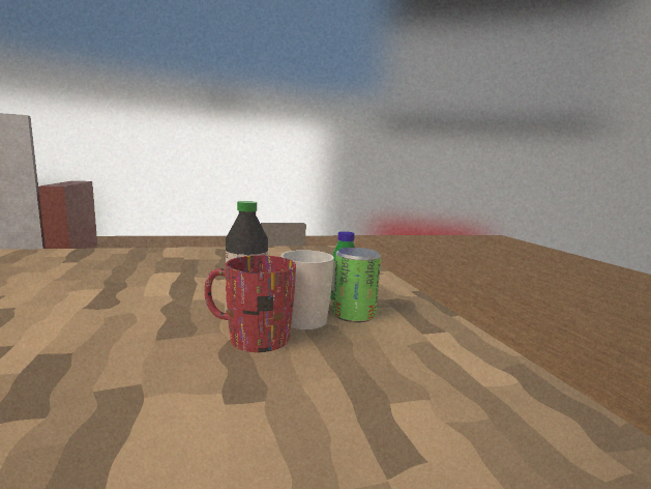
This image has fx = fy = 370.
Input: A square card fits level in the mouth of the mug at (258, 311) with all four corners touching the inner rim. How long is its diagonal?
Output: ~8.8 cm
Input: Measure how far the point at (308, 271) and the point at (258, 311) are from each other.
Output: ~10.3 cm
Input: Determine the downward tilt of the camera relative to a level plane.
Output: ~12 degrees
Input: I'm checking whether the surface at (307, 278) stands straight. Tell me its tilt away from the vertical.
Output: ~1 degree
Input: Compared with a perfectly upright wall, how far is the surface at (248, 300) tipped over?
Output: ~2 degrees
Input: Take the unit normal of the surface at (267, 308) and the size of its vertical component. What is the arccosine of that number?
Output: ~87 degrees
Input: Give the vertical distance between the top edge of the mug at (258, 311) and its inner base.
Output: ~10.5 cm
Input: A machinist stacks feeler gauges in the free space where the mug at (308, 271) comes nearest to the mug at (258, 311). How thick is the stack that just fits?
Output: ~0.5 cm
